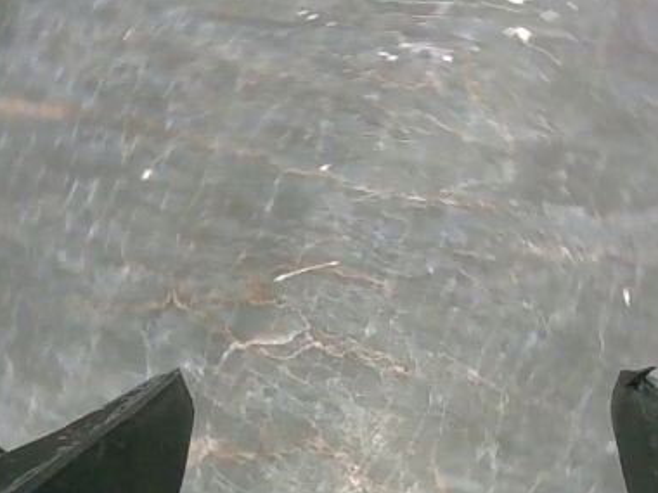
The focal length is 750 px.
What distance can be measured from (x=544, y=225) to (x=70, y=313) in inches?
9.94

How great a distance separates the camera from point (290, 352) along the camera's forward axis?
0.364 m

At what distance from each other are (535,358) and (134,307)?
0.209m

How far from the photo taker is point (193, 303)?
39.3 cm

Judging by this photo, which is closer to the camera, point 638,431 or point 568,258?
point 638,431

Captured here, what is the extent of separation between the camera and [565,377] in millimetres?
318

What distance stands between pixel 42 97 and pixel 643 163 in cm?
35.7

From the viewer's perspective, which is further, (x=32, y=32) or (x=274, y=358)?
(x=32, y=32)

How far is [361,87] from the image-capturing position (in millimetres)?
419

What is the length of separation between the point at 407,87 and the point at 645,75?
12.3cm

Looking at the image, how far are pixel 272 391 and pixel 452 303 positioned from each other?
0.096m

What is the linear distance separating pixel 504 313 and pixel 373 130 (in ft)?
0.415

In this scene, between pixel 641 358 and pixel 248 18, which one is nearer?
pixel 641 358

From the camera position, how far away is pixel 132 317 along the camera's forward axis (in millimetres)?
401

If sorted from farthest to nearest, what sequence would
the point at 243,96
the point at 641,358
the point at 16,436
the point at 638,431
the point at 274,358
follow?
the point at 243,96, the point at 16,436, the point at 274,358, the point at 641,358, the point at 638,431

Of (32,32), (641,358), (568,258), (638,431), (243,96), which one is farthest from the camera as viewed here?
(32,32)

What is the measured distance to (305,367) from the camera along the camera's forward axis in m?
0.358

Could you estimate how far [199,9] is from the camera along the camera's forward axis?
48.1cm

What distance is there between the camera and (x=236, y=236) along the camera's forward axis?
0.402 metres

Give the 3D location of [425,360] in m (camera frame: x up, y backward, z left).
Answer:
(-0.053, -0.341, -0.045)

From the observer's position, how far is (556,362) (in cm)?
32.2

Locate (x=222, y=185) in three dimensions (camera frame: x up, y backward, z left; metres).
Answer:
(0.032, -0.419, 0.056)

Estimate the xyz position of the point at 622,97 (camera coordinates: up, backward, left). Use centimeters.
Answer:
(7.5, -36.7, -14.7)
